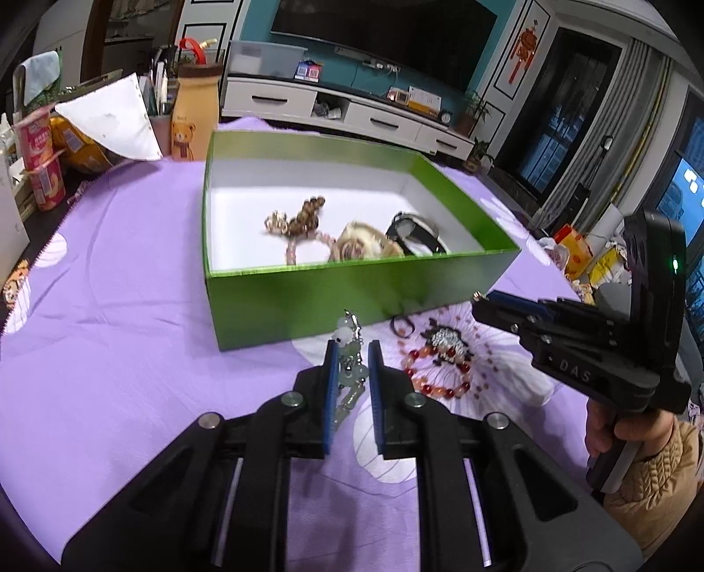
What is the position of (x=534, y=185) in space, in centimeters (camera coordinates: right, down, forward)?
(196.6, -101.3, 229.9)

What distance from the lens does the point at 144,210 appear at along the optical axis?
0.212 m

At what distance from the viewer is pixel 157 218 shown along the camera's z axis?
0.212 metres

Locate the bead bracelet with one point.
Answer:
(433, 378)

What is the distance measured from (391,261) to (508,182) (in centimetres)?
300.4

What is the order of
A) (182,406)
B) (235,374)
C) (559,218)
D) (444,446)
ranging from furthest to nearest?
1. (559,218)
2. (235,374)
3. (182,406)
4. (444,446)

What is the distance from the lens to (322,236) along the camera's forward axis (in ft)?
0.849

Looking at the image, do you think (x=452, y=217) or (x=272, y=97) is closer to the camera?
(x=452, y=217)

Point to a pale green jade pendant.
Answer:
[350, 352]

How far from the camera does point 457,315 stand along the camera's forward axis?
0.250 m

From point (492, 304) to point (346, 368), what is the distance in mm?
117

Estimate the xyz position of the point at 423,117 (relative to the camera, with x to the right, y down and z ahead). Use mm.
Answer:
(554, -1241, 1756)

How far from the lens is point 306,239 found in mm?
254

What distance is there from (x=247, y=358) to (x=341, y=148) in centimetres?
25.3

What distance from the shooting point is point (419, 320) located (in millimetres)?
230

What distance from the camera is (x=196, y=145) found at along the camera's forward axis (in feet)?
0.940

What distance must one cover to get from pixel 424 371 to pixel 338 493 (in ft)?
0.367

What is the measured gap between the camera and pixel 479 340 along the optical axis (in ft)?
0.775

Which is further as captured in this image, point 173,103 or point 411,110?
point 411,110
